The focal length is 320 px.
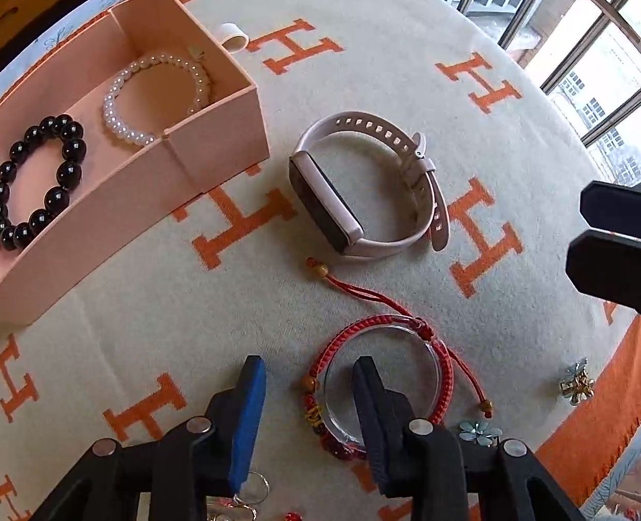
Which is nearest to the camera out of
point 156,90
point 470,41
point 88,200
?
point 88,200

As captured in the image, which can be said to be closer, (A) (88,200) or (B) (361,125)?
(A) (88,200)

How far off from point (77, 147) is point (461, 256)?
0.205 meters

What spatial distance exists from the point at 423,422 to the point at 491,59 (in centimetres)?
22.9

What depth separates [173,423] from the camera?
0.115m

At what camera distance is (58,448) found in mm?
106

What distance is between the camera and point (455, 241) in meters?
0.138

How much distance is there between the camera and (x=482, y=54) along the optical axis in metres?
0.169

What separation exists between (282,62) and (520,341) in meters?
0.194

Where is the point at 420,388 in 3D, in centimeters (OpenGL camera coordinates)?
(4.3, -5.4, -12.3)

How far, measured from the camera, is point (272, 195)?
13.9cm

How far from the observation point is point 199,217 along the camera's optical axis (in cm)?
13.5

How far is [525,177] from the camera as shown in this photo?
0.149m

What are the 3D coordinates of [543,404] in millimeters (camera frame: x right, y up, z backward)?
(118, -71, -123)

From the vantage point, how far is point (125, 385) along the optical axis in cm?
11.7

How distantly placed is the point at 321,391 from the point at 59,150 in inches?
8.01

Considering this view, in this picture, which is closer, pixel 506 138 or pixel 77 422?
pixel 77 422

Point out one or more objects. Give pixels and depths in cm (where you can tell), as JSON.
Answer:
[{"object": "pearl bracelet", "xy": [150, 96]}, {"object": "red braided bracelet", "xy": [435, 344]}, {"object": "black bead bracelet", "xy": [33, 181]}, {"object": "pink smartwatch", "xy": [358, 194], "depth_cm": 14.0}, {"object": "pink tray", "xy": [223, 142], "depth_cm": 11.3}, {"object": "blue flower charm", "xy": [477, 430], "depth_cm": 11.6}]
